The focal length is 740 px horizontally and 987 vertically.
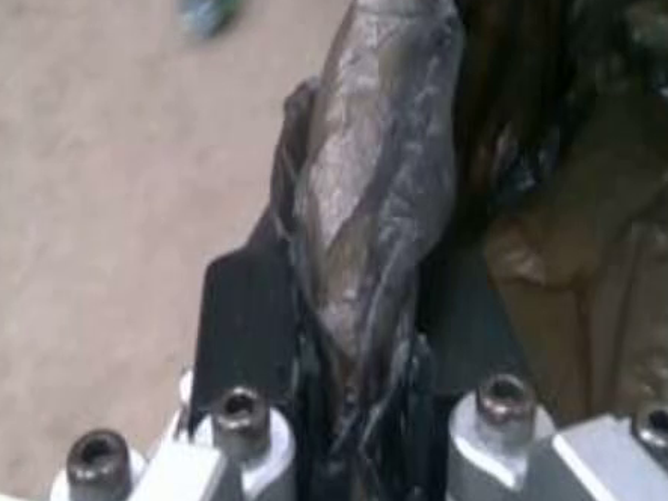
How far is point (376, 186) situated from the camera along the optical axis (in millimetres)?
115

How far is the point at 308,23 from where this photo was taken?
91.2 cm

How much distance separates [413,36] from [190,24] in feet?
2.694

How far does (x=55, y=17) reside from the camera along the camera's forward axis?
962mm

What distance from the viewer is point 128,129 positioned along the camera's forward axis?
0.834 m

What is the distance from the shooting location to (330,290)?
11.1cm

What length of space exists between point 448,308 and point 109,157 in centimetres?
75.3

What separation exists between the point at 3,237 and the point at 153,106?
0.205 metres

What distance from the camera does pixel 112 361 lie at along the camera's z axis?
662 millimetres

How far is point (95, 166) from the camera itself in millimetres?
804

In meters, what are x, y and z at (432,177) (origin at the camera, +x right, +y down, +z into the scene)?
(0.015, -0.009, 0.119)

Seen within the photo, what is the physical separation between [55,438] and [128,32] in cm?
45.4

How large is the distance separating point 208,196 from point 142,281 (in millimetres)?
101

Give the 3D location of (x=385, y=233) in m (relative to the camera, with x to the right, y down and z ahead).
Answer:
(0.007, -0.002, 0.112)

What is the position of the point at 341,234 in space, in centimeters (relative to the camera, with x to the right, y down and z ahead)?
(0.1, -0.2, 11.3)

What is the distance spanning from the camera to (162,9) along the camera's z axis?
3.122ft

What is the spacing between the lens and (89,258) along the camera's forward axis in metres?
0.730

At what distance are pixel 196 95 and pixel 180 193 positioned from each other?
12.6 centimetres
